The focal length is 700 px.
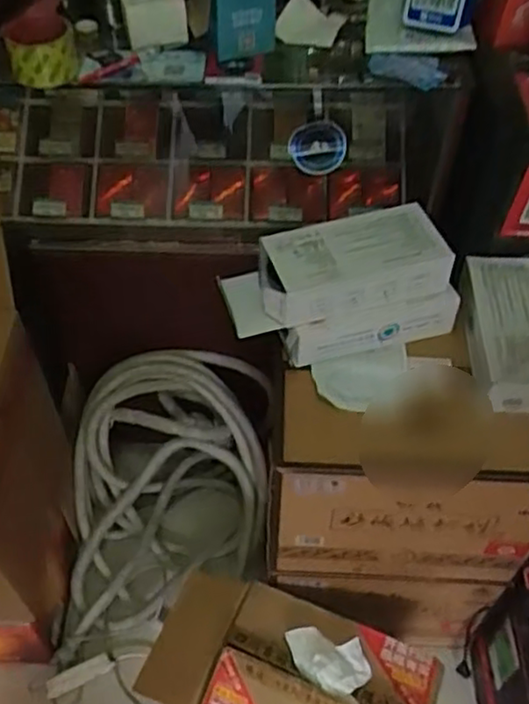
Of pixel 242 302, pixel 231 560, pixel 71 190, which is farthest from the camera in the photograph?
pixel 231 560

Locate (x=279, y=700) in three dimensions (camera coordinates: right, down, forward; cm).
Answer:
(2.1, 49.2, 95.1)

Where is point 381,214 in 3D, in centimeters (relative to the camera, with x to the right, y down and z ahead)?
(15.4, -18.1, 95.1)

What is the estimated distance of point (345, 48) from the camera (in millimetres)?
1002

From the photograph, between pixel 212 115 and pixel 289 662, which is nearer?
pixel 289 662

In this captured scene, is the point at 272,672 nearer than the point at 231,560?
Yes

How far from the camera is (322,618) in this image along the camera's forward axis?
1019mm

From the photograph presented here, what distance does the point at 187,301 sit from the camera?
48.72 inches

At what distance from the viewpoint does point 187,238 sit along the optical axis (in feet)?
3.762

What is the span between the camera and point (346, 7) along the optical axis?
41.13 inches

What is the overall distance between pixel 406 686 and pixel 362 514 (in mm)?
276

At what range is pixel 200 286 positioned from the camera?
1206 millimetres

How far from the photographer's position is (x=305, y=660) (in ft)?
3.203

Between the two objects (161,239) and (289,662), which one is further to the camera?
(161,239)

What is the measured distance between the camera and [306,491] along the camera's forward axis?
0.872 m

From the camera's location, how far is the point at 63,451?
1.254 metres

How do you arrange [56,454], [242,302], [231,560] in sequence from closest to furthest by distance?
[242,302]
[56,454]
[231,560]

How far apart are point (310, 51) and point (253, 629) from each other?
2.762ft

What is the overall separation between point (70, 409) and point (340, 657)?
2.391 feet

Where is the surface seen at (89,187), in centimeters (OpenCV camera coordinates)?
(-28.0, -26.1, 112.6)

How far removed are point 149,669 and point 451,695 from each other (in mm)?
566

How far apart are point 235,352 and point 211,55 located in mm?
551

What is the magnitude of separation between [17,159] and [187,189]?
0.279m
